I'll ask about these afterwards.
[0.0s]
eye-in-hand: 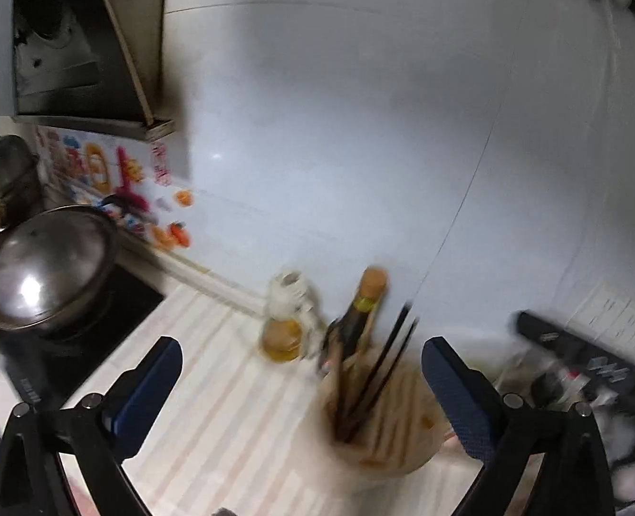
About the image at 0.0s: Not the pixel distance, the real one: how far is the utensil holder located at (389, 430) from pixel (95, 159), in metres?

0.775 m

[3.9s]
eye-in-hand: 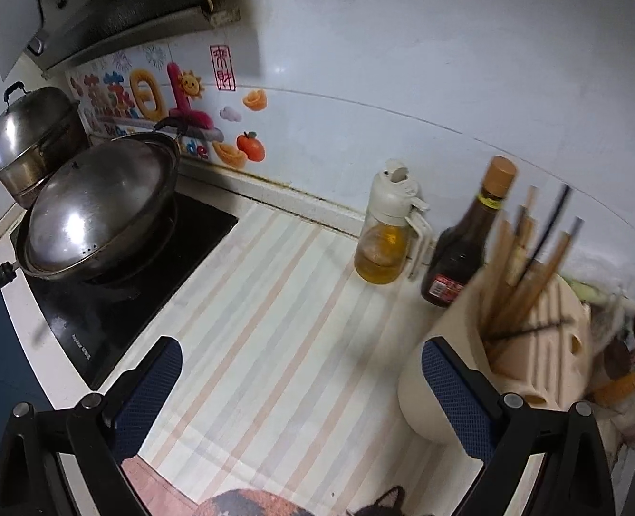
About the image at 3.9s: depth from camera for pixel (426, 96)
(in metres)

0.277 m

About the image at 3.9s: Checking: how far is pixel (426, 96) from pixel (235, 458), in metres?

0.489 m

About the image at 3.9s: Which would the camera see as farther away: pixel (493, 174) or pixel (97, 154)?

pixel (97, 154)

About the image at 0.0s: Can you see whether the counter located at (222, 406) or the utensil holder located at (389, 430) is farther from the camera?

the counter

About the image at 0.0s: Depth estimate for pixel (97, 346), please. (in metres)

0.422 m

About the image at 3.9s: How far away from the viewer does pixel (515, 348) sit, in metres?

0.181 m

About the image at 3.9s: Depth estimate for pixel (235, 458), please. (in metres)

0.290 m

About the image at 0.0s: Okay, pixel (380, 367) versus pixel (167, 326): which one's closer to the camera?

pixel (380, 367)

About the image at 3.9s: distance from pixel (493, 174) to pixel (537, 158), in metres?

0.082 m

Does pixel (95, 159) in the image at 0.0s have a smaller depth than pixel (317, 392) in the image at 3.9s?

no

